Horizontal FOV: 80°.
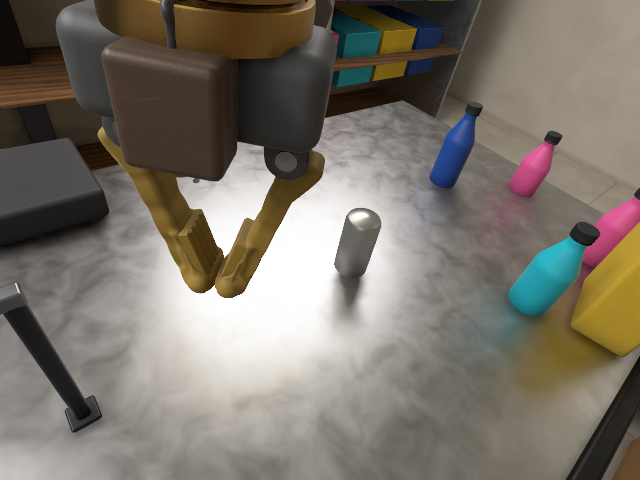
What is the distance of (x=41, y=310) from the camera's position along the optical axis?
1.737ft

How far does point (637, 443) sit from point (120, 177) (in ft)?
6.676

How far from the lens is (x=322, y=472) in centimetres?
43.7

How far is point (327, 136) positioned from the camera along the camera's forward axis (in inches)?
40.48

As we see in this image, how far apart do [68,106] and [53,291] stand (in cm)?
215.5

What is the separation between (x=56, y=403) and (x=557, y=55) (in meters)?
4.115

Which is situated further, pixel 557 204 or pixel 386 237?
pixel 557 204

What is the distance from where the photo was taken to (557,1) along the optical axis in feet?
10.362

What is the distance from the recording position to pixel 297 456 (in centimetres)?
44.5

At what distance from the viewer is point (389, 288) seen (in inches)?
25.98

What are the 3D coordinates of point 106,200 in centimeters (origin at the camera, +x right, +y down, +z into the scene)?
(-37.6, -6.9, 66.6)

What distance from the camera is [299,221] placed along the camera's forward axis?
0.753 metres

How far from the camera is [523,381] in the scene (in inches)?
22.27

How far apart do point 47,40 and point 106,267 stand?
205.1 cm

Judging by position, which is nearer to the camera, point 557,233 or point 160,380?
point 160,380

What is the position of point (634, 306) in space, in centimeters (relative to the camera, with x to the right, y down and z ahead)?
(47.6, 10.1, 57.3)

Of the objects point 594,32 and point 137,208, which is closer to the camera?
point 137,208

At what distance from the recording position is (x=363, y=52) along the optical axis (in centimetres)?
262.5

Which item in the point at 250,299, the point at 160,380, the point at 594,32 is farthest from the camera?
the point at 594,32

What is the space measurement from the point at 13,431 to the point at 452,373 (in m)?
0.552

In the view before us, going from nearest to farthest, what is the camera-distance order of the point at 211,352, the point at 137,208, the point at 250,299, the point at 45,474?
the point at 45,474, the point at 211,352, the point at 250,299, the point at 137,208

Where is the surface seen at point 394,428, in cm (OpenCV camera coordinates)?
(9.6, 24.2, 48.6)

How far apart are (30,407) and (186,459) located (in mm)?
194
